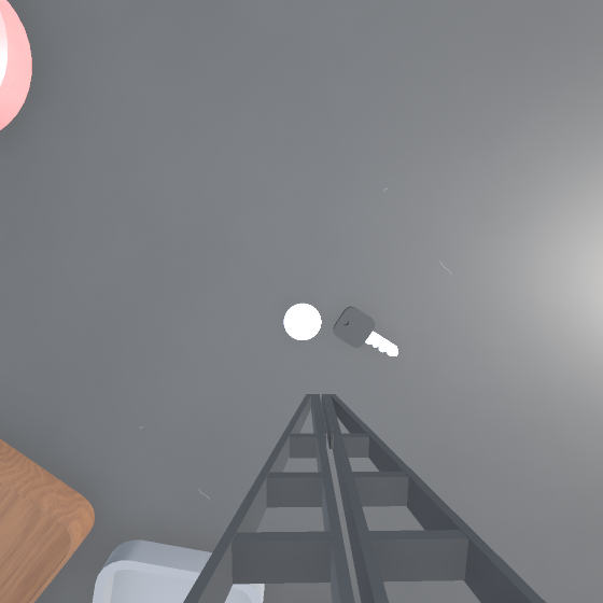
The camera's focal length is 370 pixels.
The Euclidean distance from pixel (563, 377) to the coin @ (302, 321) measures seventeen centimetres.
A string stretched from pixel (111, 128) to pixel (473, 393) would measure twenty-seven centimetres.
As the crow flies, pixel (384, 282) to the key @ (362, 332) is three centimetres.
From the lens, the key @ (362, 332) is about twenty-two centimetres away.
